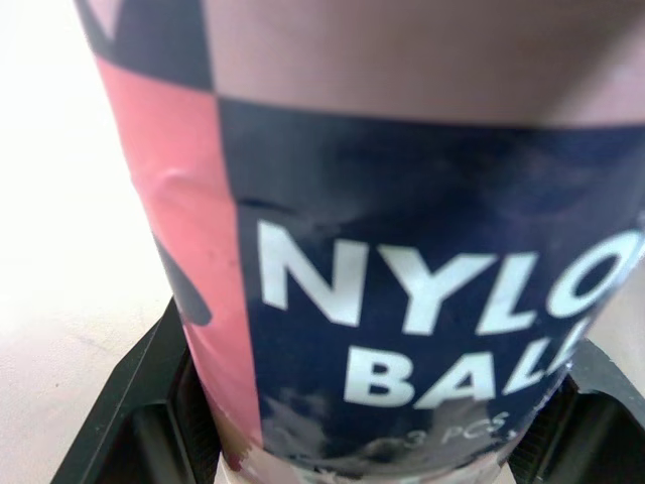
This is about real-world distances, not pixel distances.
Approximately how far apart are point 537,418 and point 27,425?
0.382 feet

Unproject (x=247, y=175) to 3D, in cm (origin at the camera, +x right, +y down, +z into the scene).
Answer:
(-0.8, -0.7, 4.0)

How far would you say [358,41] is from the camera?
32 millimetres

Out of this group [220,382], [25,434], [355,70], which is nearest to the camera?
[355,70]

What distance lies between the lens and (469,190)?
37 mm

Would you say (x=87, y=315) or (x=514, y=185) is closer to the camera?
(x=514, y=185)

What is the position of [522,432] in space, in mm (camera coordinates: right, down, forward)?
(31, 30, 61)

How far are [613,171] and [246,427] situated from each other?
0.184 feet

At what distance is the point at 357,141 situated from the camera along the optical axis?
3.6 cm

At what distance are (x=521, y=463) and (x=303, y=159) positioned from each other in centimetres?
6.5

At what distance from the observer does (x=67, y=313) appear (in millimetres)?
110

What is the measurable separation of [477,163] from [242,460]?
0.194 ft

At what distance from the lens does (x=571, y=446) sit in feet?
0.197

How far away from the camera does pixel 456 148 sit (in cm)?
3.6

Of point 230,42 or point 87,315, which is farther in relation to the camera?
point 87,315

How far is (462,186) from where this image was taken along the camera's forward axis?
3.7 centimetres

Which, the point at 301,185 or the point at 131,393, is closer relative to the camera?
the point at 301,185

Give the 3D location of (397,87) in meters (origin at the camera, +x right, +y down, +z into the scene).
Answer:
(0.006, -0.013, 0.034)

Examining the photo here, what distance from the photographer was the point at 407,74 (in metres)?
0.033

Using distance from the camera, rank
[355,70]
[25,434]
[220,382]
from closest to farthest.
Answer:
1. [355,70]
2. [220,382]
3. [25,434]

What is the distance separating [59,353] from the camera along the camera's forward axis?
106 millimetres

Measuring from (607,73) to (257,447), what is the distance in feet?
0.207
